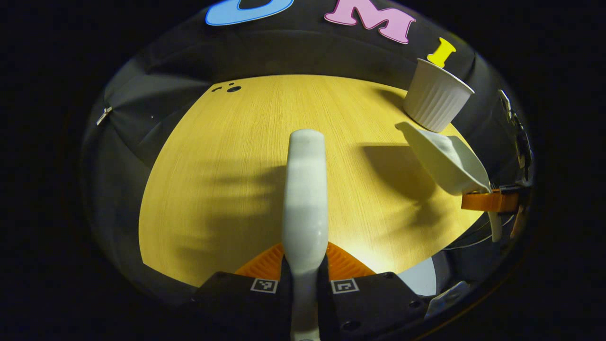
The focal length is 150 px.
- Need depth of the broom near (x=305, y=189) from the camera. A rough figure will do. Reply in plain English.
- About 12 cm.
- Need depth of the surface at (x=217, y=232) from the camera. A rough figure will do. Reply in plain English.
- About 18 cm.
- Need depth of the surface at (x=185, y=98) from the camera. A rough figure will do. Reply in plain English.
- About 43 cm.
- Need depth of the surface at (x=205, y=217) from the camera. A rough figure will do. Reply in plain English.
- About 19 cm.
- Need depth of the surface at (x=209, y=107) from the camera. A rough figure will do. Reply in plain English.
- About 36 cm.
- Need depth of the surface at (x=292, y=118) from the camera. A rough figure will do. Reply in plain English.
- About 32 cm.
